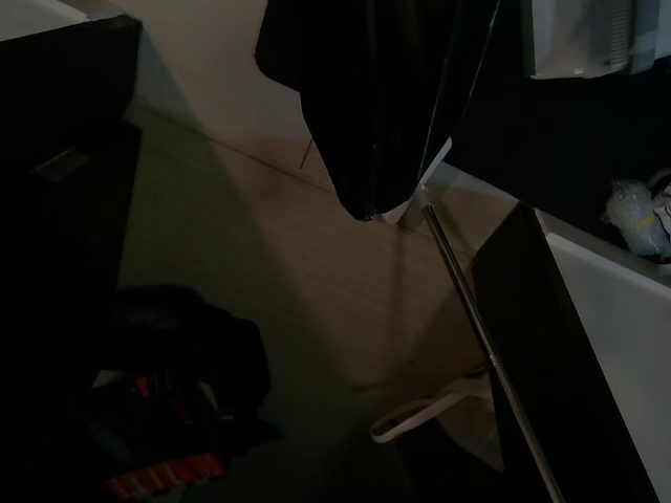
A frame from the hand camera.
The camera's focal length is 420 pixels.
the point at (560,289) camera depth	24.2 inches
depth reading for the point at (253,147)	32.6 inches
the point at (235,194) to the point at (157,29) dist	12.9 inches
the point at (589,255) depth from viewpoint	28.9 inches
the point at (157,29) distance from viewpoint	28.8 inches
